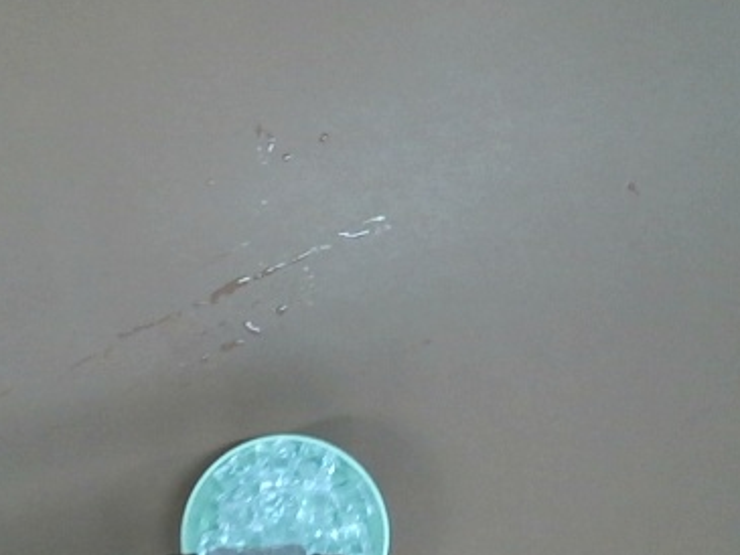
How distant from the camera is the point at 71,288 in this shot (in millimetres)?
534

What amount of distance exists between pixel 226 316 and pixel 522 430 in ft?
0.744

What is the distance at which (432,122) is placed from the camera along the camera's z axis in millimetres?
563

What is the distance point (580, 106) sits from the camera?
575mm

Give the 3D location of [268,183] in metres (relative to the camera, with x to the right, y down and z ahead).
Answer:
(-0.072, -0.066, 0.550)

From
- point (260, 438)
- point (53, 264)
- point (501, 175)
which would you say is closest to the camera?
point (260, 438)

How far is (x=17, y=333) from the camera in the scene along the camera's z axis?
53.0 centimetres

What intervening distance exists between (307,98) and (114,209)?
0.510 feet

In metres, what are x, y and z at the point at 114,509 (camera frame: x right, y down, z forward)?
(-0.181, 0.165, 0.537)

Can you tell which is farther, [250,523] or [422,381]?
[422,381]

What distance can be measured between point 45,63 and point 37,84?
1.5 centimetres

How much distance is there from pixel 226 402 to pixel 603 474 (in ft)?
0.910

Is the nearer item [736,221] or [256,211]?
[256,211]

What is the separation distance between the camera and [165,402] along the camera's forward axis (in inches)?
21.30

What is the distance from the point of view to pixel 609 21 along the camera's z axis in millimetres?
577

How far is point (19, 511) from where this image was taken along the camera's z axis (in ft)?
1.737

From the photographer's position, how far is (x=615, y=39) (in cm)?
57.8

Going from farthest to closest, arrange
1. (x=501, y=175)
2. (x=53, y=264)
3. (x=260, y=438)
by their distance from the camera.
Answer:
1. (x=501, y=175)
2. (x=53, y=264)
3. (x=260, y=438)

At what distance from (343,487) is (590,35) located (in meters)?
0.361

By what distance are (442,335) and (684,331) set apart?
0.176 m

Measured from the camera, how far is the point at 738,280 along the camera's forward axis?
1.928ft

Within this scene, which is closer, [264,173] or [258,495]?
[258,495]

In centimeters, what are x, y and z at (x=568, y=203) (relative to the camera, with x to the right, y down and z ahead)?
(14.0, -5.2, 57.4)
